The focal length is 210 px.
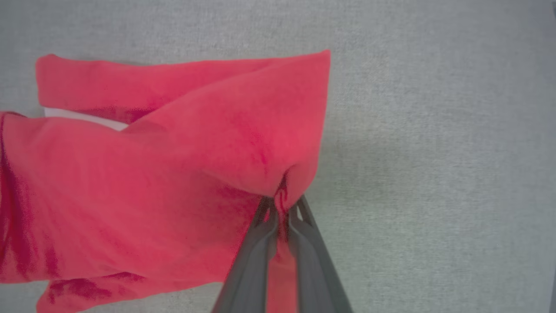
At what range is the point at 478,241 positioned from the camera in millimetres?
163

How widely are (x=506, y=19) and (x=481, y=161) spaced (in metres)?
0.147

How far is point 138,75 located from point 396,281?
9.77 inches

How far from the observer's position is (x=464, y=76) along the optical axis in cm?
18.0

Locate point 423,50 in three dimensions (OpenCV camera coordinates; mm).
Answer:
(124, -88, 181)

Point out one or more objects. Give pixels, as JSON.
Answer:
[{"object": "garment", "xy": [182, 165]}]

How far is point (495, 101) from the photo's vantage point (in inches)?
7.00

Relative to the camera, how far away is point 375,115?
17.2cm

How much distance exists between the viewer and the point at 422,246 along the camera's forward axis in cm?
16.2

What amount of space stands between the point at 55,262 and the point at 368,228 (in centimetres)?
23.7

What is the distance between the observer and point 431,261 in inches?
6.35

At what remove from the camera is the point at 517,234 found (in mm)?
163

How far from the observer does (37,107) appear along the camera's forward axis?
0.166 metres

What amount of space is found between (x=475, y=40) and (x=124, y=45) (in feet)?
1.003

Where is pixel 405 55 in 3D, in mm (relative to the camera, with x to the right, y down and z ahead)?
(108, -83, 180)
